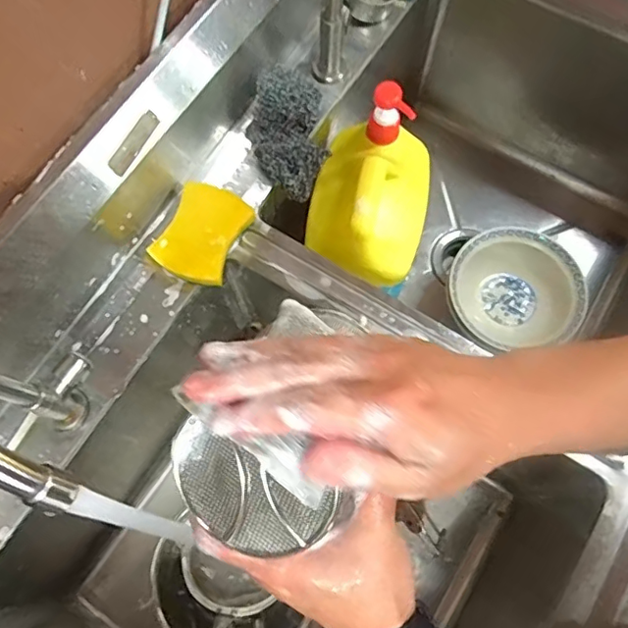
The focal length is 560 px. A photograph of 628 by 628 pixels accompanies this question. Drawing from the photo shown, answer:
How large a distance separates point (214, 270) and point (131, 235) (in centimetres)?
9.9

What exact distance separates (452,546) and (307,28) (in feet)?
2.217

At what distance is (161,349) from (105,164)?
0.344 m

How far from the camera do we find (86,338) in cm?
56.9

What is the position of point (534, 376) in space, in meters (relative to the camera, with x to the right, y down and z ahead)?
(0.117, 0.033, 0.297)

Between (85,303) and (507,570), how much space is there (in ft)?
2.033

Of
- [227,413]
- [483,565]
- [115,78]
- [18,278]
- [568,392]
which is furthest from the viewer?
[483,565]

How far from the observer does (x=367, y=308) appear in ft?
1.885

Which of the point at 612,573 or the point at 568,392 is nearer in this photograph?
the point at 568,392

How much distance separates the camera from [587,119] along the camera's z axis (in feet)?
2.694

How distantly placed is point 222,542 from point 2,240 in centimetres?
32.1

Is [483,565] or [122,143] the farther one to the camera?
[483,565]

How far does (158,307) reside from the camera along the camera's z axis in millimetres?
583

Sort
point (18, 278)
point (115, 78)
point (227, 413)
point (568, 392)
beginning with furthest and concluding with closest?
point (115, 78) > point (18, 278) > point (568, 392) > point (227, 413)

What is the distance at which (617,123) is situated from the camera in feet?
2.617

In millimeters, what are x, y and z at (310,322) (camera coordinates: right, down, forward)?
(-2, 5, 321)

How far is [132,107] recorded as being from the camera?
1.689ft

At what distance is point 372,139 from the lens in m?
0.664

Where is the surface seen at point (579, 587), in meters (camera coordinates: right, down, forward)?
(0.237, 0.244, 0.501)

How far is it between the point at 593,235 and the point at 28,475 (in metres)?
0.869

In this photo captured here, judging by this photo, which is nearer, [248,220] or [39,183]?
[39,183]

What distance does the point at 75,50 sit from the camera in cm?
47.7

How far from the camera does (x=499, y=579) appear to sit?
2.411ft
